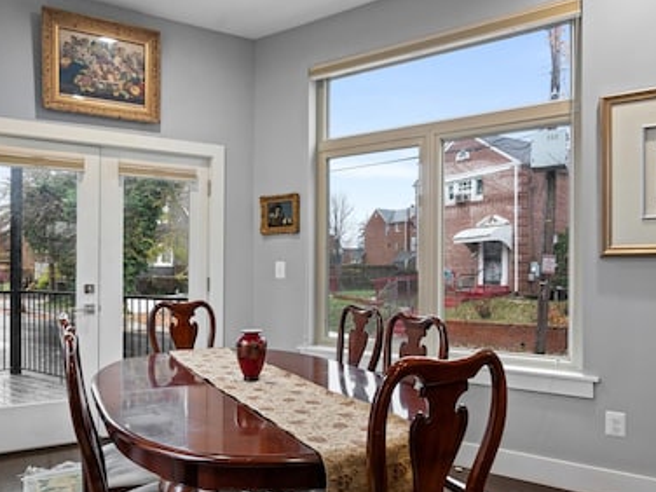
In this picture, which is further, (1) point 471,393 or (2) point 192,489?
(1) point 471,393

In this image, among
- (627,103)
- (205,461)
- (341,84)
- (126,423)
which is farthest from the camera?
(341,84)

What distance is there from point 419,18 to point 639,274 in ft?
6.65

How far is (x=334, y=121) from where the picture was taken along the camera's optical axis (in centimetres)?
420

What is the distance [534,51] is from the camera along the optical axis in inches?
132

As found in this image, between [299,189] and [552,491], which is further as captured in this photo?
[299,189]

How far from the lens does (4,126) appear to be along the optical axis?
11.4 feet

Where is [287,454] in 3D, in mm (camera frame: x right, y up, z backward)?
(-98, -499, -1338)

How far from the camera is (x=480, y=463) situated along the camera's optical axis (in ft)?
4.31

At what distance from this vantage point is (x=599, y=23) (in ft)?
10.1

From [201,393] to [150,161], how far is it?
2.50 m

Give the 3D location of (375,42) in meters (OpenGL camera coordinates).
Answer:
(0.32, 1.35, -3.89)

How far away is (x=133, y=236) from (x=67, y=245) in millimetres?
441

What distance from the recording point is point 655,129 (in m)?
2.89

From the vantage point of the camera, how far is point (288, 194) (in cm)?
424

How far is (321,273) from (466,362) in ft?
9.86

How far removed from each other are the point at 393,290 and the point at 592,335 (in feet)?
4.13

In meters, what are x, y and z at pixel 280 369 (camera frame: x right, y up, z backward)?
(-0.20, -0.52, -2.38)

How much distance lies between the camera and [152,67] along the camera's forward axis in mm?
4004

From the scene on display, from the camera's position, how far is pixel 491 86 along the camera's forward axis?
3494 mm

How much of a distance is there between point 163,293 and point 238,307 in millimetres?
578

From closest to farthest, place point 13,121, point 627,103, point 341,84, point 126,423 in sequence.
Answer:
point 126,423 < point 627,103 < point 13,121 < point 341,84
